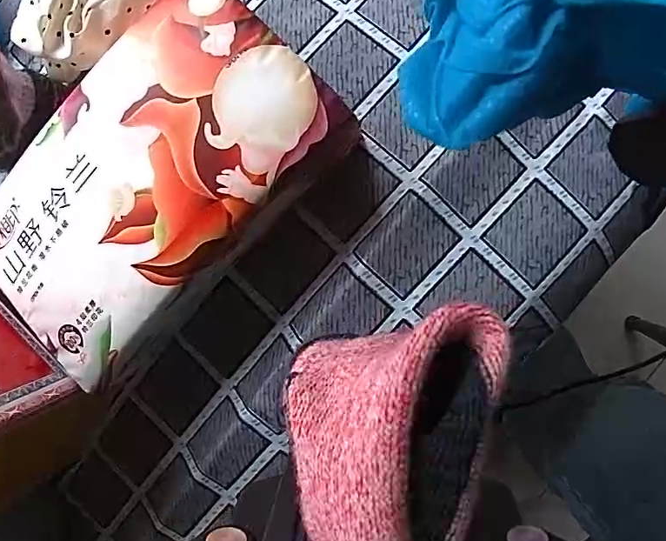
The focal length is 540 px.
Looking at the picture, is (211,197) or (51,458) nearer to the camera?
(211,197)

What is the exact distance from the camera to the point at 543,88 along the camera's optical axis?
0.264ft

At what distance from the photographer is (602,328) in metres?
0.751

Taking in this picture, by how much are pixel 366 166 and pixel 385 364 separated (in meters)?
0.164

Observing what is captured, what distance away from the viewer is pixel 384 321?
22.8 centimetres

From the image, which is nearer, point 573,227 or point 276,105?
point 276,105

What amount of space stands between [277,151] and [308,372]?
105 mm

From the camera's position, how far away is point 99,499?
0.260 m

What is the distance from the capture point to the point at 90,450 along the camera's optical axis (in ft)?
0.852

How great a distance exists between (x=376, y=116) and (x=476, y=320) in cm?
16.9

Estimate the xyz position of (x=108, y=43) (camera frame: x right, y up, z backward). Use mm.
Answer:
(-102, 103, -210)

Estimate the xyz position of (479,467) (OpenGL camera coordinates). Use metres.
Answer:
(0.022, -0.029, -0.074)

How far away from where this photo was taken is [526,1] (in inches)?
2.81

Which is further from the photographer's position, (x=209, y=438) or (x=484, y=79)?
(x=209, y=438)

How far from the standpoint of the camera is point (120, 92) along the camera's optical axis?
0.589ft

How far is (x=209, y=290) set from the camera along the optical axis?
234 millimetres

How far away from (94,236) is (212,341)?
8.4cm

